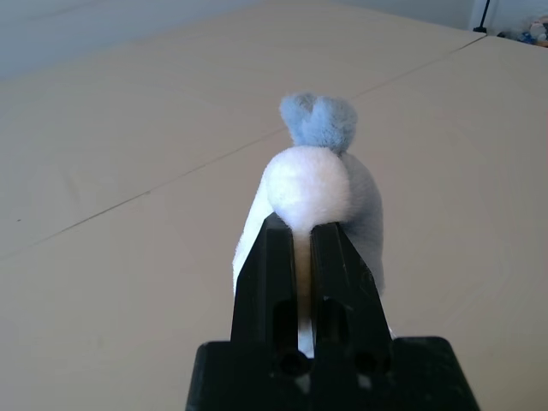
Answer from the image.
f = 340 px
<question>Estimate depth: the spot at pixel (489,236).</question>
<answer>About 0.262 meters.</answer>
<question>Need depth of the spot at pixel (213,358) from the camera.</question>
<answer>About 0.061 meters.</answer>
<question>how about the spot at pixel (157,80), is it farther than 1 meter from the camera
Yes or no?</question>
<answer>No.</answer>
